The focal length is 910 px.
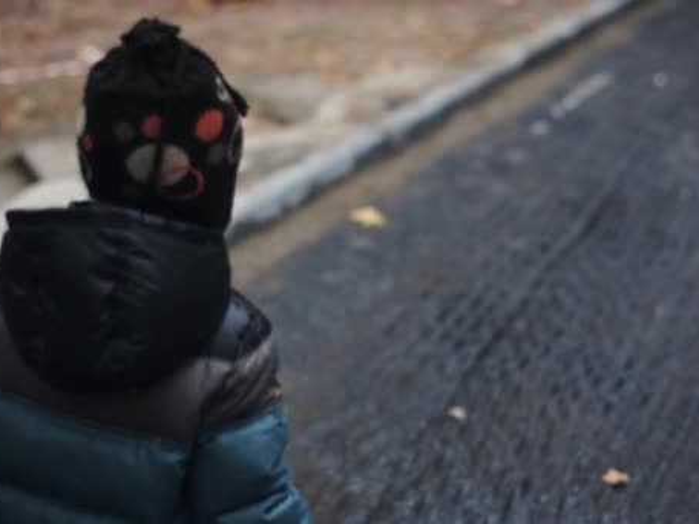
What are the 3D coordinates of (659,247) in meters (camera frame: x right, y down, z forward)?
(1.54, -0.07, 4.44)

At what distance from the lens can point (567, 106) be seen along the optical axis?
6.27 meters

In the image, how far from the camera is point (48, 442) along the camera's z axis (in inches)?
70.5

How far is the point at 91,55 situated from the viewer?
267 inches

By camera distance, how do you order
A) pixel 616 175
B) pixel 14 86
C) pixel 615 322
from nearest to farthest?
1. pixel 615 322
2. pixel 616 175
3. pixel 14 86

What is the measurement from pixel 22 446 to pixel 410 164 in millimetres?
3711

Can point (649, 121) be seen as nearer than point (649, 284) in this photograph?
No

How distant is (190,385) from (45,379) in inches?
10.4

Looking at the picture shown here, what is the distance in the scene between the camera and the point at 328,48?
7145 millimetres

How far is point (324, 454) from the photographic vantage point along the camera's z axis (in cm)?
305

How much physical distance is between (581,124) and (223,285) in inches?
186

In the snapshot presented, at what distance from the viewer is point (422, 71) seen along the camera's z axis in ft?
21.3

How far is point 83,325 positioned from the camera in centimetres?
160

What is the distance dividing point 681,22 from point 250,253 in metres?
6.22

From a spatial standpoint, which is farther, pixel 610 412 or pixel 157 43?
pixel 610 412

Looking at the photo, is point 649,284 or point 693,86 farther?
point 693,86

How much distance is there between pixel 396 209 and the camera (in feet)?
15.5

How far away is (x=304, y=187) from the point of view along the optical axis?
187 inches

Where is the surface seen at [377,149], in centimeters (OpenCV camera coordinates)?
(17, -66, 528)

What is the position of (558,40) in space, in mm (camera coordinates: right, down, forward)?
(1713, -1815, 7362)

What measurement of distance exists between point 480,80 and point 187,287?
5000mm

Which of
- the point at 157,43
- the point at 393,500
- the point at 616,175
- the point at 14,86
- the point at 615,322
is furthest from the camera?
the point at 14,86

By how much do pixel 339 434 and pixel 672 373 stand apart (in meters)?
1.35
